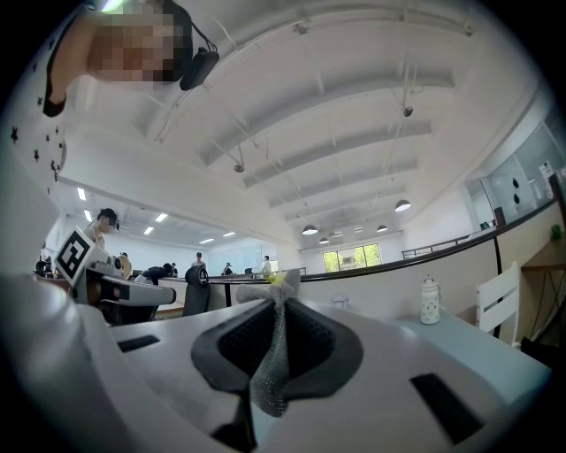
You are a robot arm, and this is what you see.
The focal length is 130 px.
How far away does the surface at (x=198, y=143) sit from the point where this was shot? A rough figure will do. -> approximately 2.15 m
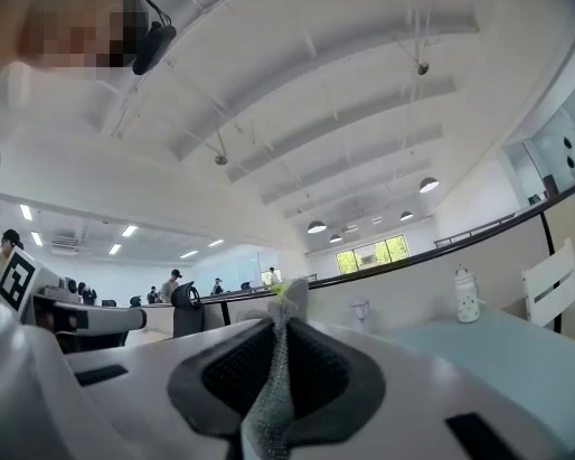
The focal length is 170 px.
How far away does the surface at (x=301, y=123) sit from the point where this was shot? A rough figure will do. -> approximately 2.93 m
